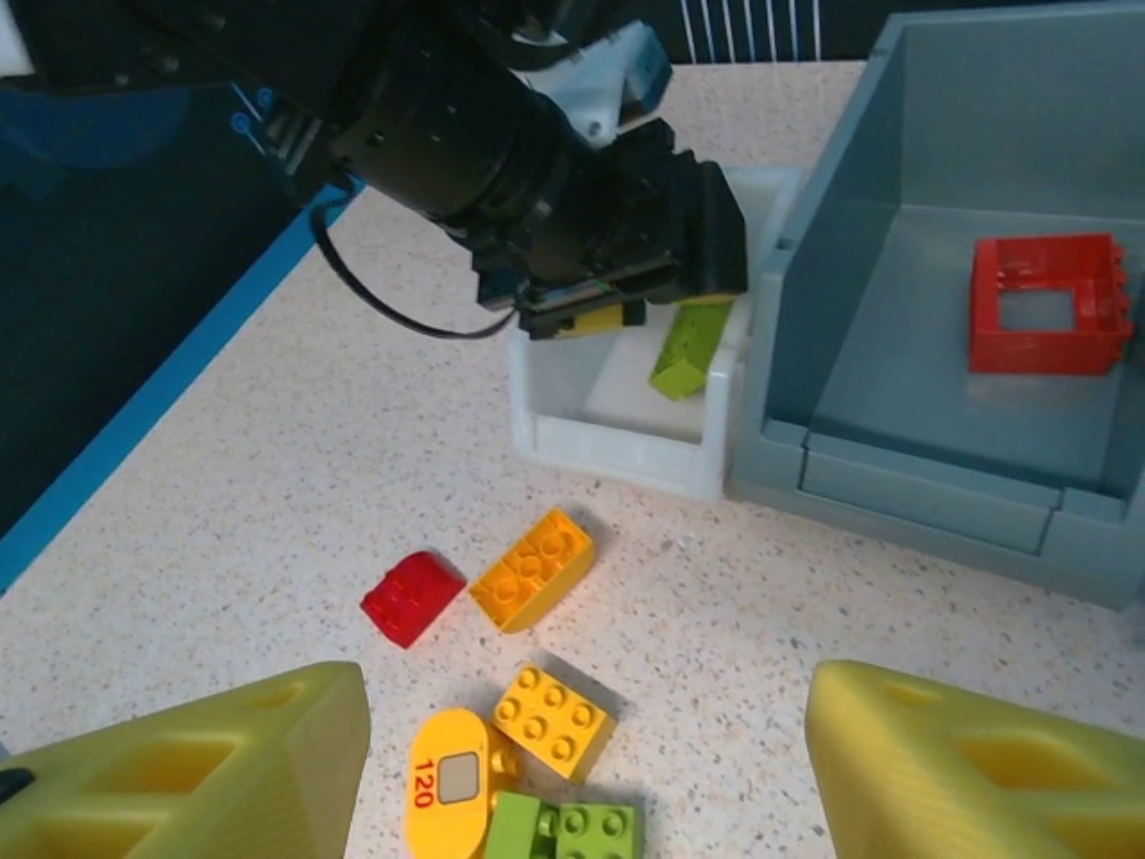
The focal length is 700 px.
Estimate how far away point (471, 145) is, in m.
0.211
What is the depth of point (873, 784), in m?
0.074
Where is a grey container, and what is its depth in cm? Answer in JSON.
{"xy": [992, 124], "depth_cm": 36.7}
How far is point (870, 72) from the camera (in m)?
0.336
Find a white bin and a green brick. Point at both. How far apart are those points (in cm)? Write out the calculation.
White bin: pixel (578, 380), depth ≈ 41.6 cm
Green brick: pixel (594, 831), depth ≈ 27.9 cm
Offset across the image ≈ 19.2 cm
Depth offset = 41.6 - 27.9 = 13.7 cm
Total distance = √(offset across the image² + depth offset²) = √(19.2² + 13.7²) = 23.6 cm
